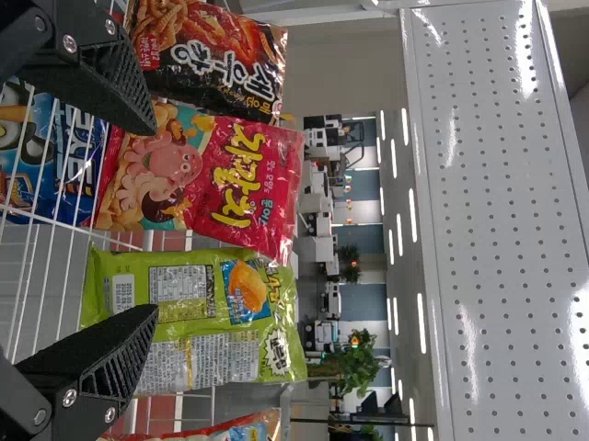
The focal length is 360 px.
**If I'm looking through this camera, how far away is the spot at [222, 232] (mm)? Tell me briefly.**
401 mm.

**If I'm looking through this camera, how far away is the spot at [186, 160] (mm)? Tell me briefly.**
395 mm.

**If I'm looking through this camera, how far away is the spot at [222, 158] (mm)? Tell me briefly.**
408 mm.

**If I'm looking through this camera, how far away is the spot at [248, 177] (mm)? Tell me briefly.**
412 mm.

**If I'm looking through this camera, how far away is the spot at [509, 22] (mm)? Tell me briefly.**
477 mm.

**If I'm looking through this camera, how far away is the spot at [167, 326] (mm)? Tell me briefly.**
358 mm.

